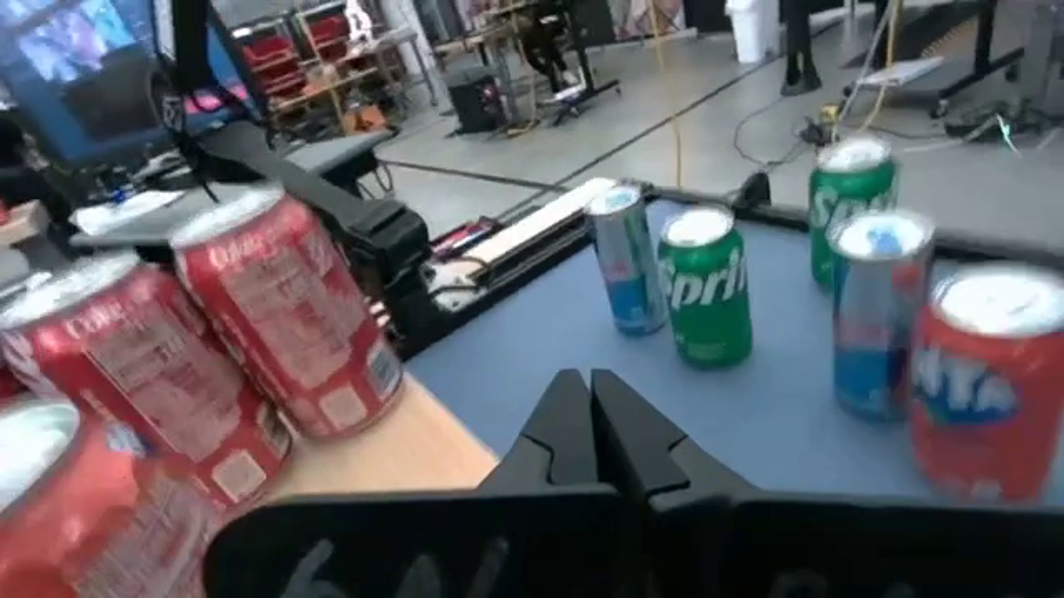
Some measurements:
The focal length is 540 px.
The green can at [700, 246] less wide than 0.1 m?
Yes.
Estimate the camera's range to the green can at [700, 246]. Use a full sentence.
The distance between the lens and the green can at [700, 246] is 0.391 m.
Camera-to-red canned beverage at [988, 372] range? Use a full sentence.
The red canned beverage at [988, 372] lies at roughly 0.250 m from the camera.
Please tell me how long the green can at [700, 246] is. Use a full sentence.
At full length, the green can at [700, 246] measures close to 0.127 m.
